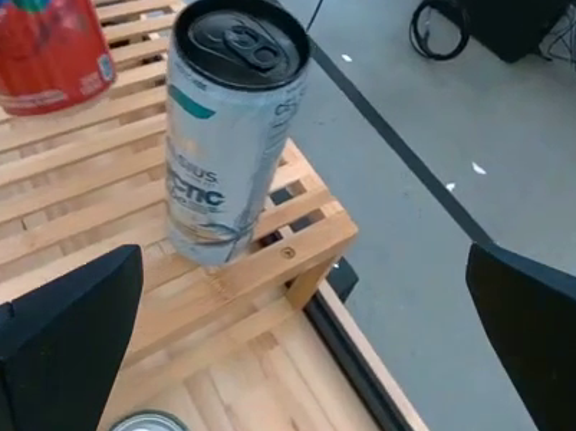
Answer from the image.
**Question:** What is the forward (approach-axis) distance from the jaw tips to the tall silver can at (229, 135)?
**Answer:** 85 millimetres more.

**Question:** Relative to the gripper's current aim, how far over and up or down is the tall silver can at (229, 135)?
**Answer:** 25 millimetres to the left and 7 millimetres up.

